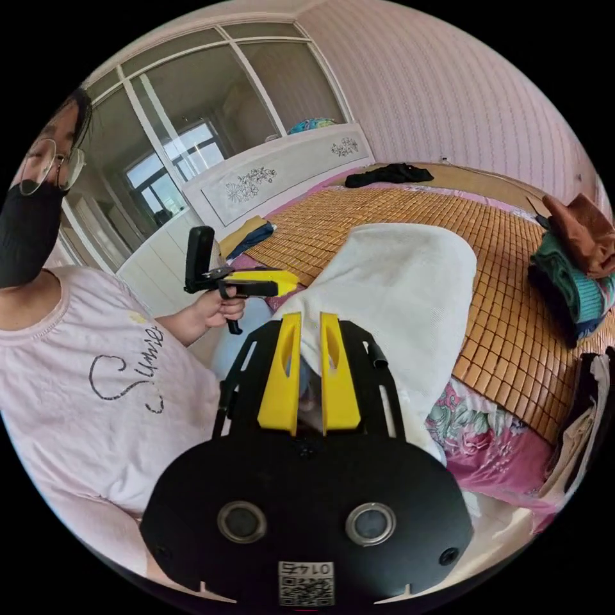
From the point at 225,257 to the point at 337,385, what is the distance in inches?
41.95

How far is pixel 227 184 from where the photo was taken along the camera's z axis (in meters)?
1.037

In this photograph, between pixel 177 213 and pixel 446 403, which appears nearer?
pixel 446 403

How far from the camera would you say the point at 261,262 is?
2.466 ft

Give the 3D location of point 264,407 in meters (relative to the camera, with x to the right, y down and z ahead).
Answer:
(-0.018, 0.035, 0.063)

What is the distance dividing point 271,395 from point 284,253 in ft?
2.353

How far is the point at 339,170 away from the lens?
1.459m

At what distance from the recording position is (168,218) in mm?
1024

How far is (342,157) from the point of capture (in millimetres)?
1408

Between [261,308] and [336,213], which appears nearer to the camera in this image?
[261,308]

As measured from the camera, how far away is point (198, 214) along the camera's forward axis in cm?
103.4

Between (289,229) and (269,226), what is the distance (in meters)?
0.112

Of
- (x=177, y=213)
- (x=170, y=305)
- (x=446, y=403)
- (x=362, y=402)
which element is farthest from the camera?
(x=170, y=305)

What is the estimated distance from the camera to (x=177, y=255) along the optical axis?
1.180 metres

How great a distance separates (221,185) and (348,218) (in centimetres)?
99.9

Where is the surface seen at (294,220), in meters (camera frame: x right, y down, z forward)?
(-0.095, -0.550, 0.974)

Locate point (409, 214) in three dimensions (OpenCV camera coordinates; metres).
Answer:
(0.407, -0.414, 0.613)

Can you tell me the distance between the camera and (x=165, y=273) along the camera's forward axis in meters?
1.174

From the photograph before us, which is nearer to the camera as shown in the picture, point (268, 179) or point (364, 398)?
point (364, 398)

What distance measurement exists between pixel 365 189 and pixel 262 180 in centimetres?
79.5

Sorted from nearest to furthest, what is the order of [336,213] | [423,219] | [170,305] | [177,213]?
[423,219], [336,213], [177,213], [170,305]

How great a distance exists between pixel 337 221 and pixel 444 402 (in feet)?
2.580

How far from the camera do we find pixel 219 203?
107.5 centimetres
